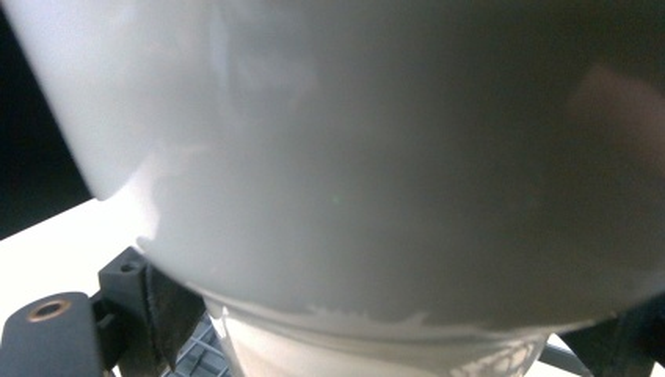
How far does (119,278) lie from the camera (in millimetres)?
64

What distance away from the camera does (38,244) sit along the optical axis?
357 mm

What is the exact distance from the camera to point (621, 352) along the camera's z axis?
68mm

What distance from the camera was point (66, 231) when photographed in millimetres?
377

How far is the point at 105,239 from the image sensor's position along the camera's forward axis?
0.365m

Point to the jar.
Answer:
(377, 157)
